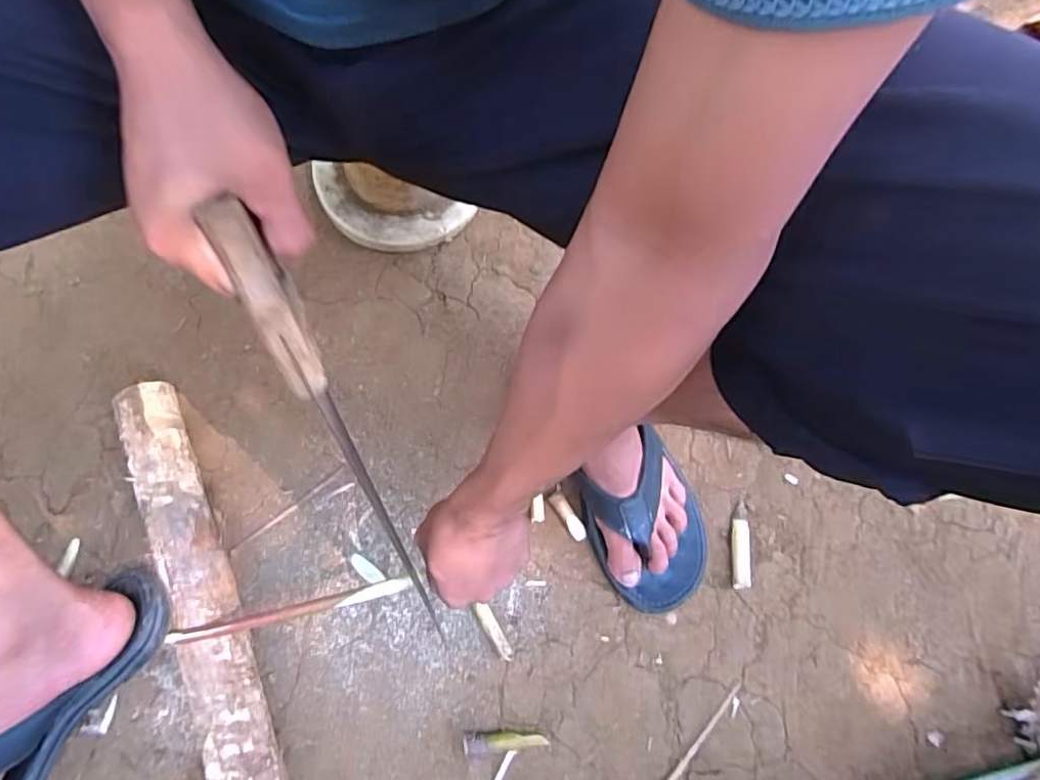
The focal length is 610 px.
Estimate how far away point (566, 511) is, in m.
0.608
